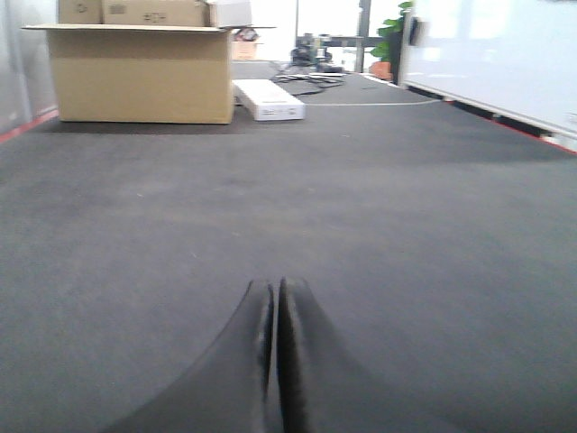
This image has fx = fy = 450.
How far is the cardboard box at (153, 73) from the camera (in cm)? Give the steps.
Physical size ≈ 45.5 cm
Opposite edges: (52, 72), (230, 75)
Size in pixels = √((230 - 52)² + (75 - 72)²) = 178 px
Depth = focal length · physical size / size in pixels = 450 · 45.5 / 178 = 115.0 cm
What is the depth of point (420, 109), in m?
1.49
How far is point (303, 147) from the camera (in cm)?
101.3
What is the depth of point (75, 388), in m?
0.34
